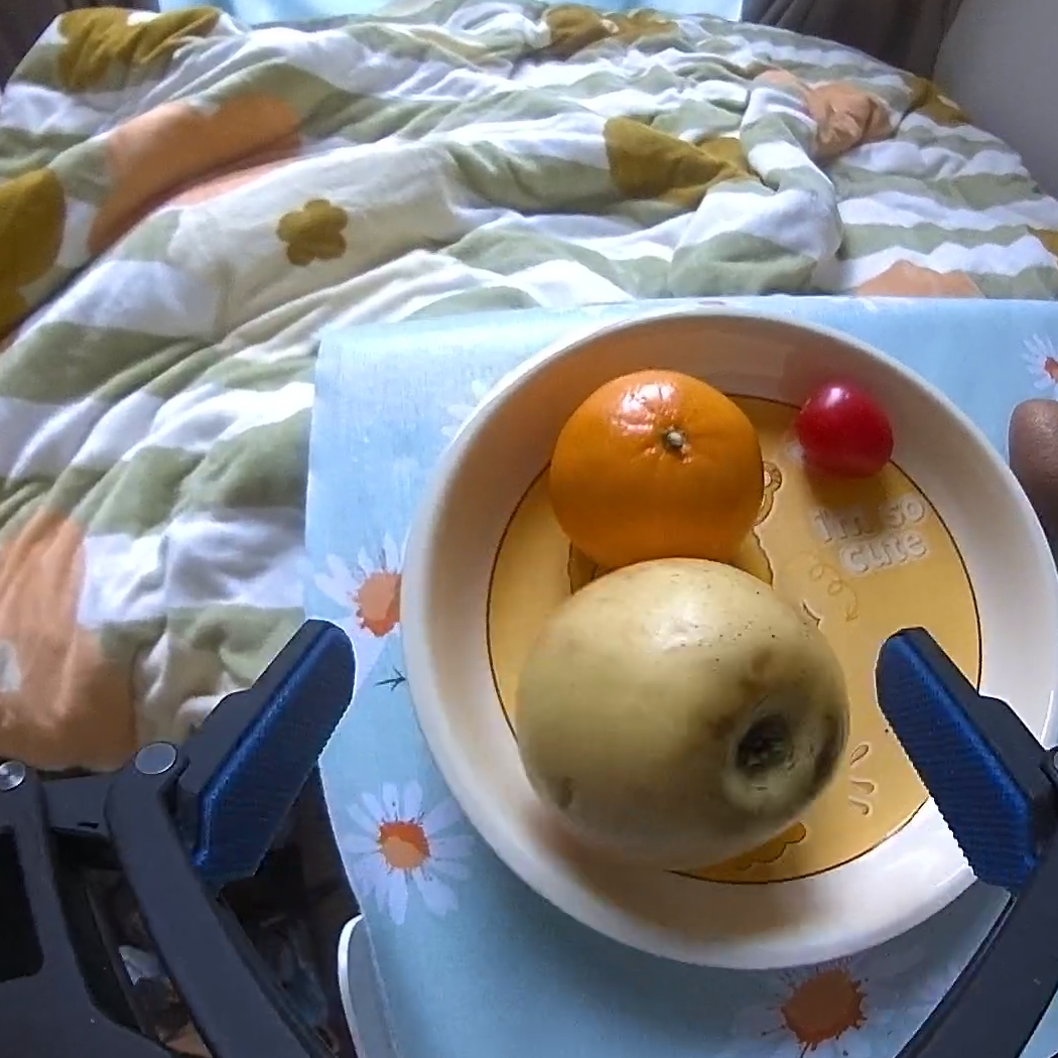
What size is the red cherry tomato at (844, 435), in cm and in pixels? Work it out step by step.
True size ~ 3.1 cm
Endpoints: (844, 383), (844, 476)
Size in the image = 476 - 383 = 93 px
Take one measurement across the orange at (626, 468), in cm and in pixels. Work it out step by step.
True size ~ 5.5 cm
Endpoints: (550, 473), (761, 461)
Size in the image = sqrt((761 - 550)**2 + (473 - 461)**2) = 211 px
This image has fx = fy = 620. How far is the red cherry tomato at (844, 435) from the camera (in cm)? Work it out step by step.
Depth = focal length * true size / size in the image = 620 * 3.1 / 93 = 20.7 cm
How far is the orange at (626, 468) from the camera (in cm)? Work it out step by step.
Depth = focal length * true size / size in the image = 620 * 5.5 / 211 = 16.2 cm
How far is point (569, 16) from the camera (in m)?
0.848
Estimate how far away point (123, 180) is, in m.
0.428
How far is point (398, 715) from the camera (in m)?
0.156
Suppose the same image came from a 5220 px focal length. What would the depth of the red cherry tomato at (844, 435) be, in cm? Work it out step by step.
Depth = focal length * true size / size in the image = 5220 * 3.1 / 93 = 174.0 cm
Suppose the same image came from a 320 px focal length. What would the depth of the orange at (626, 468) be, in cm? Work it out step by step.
Depth = focal length * true size / size in the image = 320 * 5.5 / 211 = 8.3 cm
